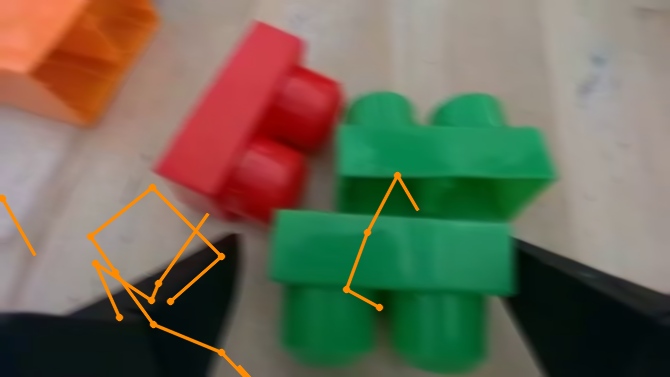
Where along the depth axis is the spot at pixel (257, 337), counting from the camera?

around 108 mm

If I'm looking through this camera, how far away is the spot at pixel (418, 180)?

around 101 mm

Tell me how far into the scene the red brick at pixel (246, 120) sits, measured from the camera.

around 100 mm

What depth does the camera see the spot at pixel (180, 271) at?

around 77 mm

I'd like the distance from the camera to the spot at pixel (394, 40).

around 157 mm

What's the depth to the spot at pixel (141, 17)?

around 147 mm

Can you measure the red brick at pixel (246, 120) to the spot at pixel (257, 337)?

around 68 mm

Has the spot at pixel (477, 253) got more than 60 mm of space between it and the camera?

yes

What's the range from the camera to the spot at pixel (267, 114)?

around 106 mm

